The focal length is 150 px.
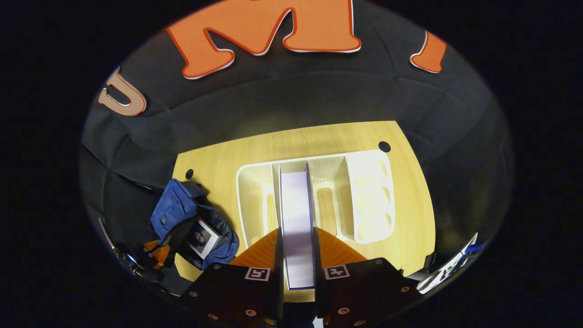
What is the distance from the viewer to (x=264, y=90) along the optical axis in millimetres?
315

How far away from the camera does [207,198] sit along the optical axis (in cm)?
51.1

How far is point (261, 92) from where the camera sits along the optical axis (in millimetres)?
319

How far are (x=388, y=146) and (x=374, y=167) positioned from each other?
29.8 cm

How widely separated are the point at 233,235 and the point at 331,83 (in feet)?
1.971

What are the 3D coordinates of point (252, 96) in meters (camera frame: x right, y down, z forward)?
(-0.103, -0.211, 0.330)

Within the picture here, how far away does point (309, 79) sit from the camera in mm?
286

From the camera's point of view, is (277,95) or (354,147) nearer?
(277,95)

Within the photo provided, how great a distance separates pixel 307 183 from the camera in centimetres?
15.0

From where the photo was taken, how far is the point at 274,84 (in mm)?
298

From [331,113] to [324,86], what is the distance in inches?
6.21

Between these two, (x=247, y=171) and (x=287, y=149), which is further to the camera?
(x=287, y=149)

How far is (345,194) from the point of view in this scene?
1.196 ft

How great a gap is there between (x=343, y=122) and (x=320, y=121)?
0.330 ft

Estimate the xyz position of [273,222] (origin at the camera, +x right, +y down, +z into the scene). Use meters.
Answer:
(-0.059, 0.194, 0.435)

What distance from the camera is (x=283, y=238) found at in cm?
12.9

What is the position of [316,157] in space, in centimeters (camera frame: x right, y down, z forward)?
(5.1, -2.6, 30.8)

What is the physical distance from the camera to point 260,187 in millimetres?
439

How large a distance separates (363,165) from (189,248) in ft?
2.164

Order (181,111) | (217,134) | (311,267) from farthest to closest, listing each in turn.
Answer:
(217,134), (181,111), (311,267)

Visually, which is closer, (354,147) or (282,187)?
(282,187)

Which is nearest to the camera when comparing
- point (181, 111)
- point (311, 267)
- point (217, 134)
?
point (311, 267)

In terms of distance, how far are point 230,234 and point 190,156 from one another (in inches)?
19.15
